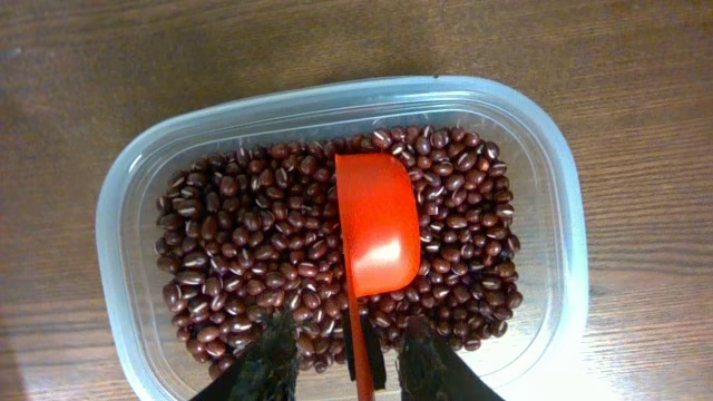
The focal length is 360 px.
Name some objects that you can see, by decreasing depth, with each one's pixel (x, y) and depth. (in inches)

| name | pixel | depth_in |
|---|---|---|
| dark red bean | [441, 265] | 5.8 |
| dark red bean | [442, 168] | 5.6 |
| dark red bean | [494, 297] | 5.6 |
| dark red bean | [492, 248] | 5.6 |
| dark red bean | [302, 313] | 5.6 |
| dark red bean | [514, 300] | 5.6 |
| dark red bean | [305, 269] | 5.5 |
| dark red bean | [466, 160] | 5.5 |
| dark red bean | [254, 287] | 5.4 |
| dark red bean | [207, 334] | 5.4 |
| dark red bean | [168, 264] | 5.3 |
| dark red bean | [212, 286] | 5.3 |
| dark red bean | [172, 294] | 5.3 |
| dark red bean | [188, 276] | 5.3 |
| clear plastic container | [138, 143] | 4.6 |

